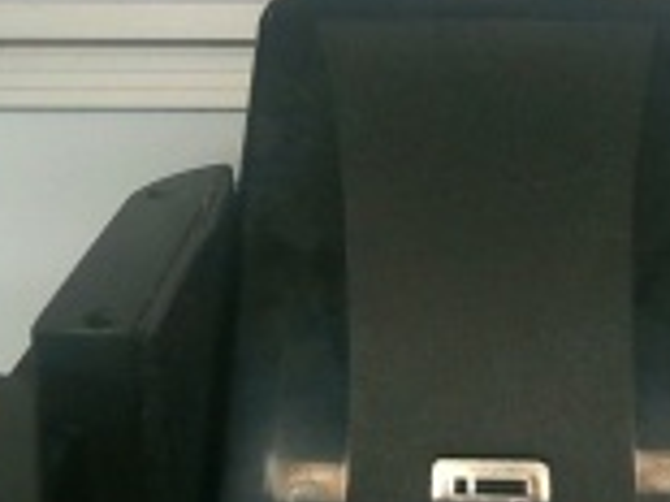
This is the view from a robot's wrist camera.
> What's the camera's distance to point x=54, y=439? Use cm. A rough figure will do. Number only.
7
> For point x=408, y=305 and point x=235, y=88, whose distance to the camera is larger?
point x=235, y=88
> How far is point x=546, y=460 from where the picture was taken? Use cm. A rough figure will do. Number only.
7
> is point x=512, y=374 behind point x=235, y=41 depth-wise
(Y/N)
N.
